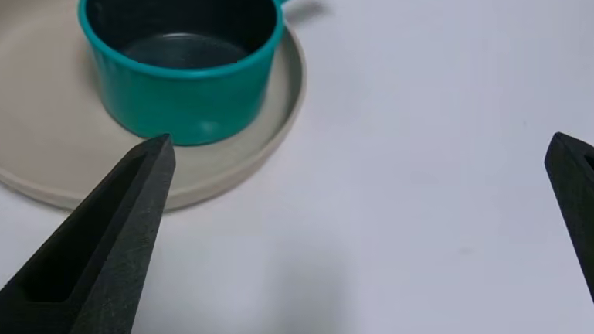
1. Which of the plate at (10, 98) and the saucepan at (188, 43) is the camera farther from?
the saucepan
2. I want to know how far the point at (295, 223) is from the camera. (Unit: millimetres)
291 mm
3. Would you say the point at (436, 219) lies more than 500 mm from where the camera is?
no
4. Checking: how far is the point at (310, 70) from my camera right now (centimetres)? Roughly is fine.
37 cm
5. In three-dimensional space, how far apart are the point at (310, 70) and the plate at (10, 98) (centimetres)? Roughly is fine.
20 cm
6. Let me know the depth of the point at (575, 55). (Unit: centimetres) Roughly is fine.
45 cm
